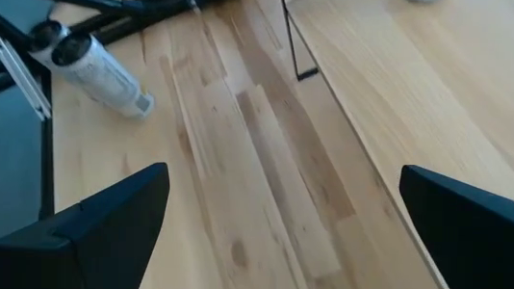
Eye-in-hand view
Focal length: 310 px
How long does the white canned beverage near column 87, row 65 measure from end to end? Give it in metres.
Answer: 0.153 meters
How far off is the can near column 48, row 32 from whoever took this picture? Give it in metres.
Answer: 0.400 meters
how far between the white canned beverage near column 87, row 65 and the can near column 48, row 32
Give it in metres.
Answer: 0.082 meters
